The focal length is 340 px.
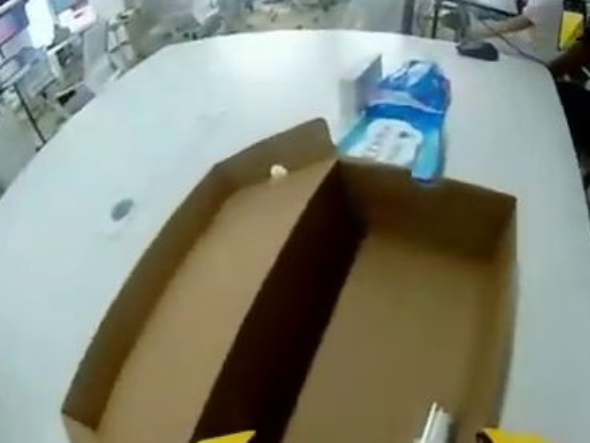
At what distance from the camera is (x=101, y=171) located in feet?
1.80

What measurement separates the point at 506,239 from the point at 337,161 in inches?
5.98

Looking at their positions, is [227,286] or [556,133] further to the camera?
[556,133]

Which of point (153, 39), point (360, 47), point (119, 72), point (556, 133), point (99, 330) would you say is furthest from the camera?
point (153, 39)

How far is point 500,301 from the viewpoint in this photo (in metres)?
0.20

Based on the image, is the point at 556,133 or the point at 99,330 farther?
the point at 556,133

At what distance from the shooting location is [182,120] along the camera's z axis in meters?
0.59

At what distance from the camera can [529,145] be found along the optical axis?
1.333ft

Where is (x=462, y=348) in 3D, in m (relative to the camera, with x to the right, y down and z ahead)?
(0.134, 0.101, 0.238)

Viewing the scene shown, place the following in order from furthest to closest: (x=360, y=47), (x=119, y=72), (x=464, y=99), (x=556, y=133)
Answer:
(x=119, y=72) > (x=360, y=47) > (x=464, y=99) > (x=556, y=133)

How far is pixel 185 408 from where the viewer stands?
176mm

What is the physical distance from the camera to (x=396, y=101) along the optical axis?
1.423 ft

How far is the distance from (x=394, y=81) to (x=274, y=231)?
32.2cm

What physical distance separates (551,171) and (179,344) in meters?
0.48

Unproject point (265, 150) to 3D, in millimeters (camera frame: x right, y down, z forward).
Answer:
(-31, -71, 336)

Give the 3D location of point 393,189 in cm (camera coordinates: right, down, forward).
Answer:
(8.2, -2.9, 28.2)

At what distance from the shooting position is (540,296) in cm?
25.6

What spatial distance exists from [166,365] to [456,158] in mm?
395

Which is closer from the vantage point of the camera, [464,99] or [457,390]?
[457,390]

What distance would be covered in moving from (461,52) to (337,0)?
3.04 meters

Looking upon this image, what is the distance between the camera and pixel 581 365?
0.660ft

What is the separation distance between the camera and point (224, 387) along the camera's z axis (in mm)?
184

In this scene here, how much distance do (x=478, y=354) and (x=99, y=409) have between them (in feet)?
1.09
